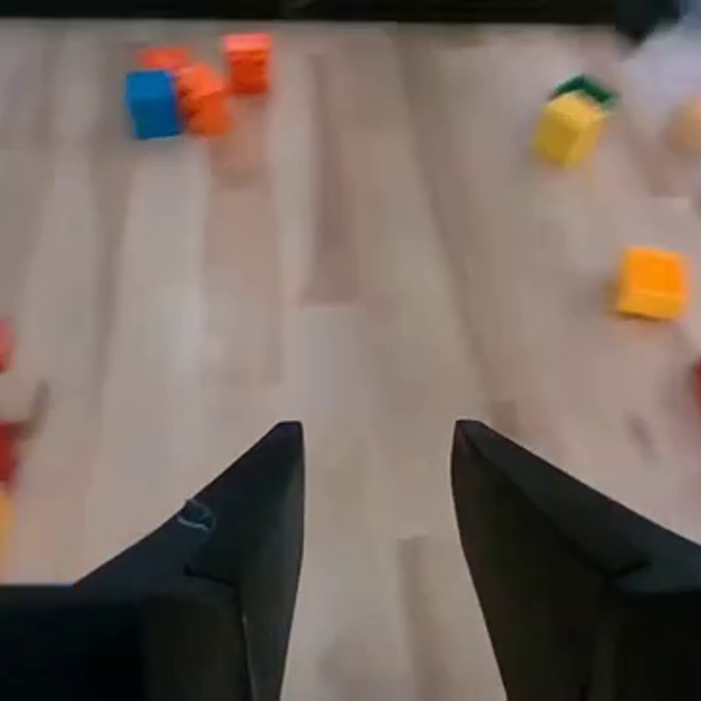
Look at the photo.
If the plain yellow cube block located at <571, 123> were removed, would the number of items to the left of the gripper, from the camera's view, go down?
No.
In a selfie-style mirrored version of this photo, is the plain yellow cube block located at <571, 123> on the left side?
Yes.
